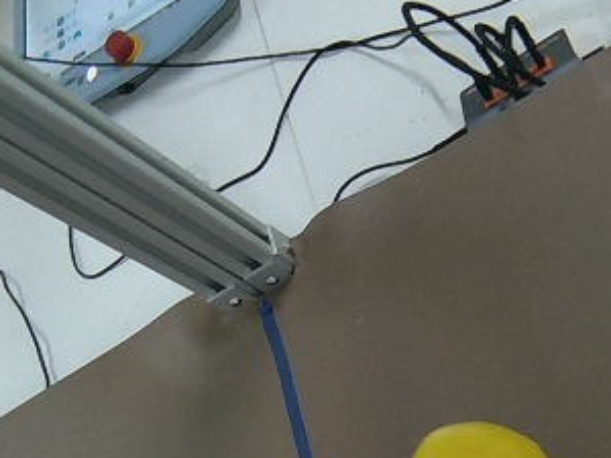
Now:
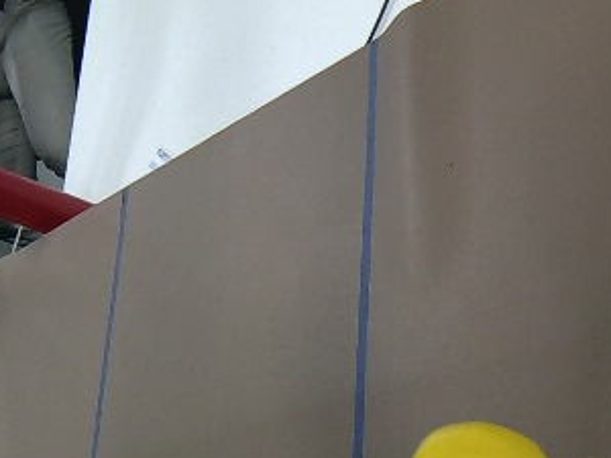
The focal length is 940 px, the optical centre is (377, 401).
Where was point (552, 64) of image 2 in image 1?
out of view
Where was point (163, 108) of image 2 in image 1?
out of view
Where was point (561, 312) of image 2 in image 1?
out of view
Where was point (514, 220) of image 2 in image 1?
out of view
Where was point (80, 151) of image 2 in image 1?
out of view
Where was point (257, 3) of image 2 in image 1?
out of view
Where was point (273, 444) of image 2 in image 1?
out of view
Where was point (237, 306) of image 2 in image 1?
out of view
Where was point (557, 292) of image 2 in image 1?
out of view
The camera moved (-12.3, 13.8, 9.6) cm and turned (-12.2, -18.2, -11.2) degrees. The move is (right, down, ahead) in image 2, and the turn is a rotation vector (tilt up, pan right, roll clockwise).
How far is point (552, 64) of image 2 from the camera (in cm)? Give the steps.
Match in image 1: out of view, so can't triangulate
Depth by eye ≈ 65.7 cm
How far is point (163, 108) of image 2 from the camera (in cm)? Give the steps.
Match in image 1: out of view, so can't triangulate
Depth by eye ≈ 129.5 cm
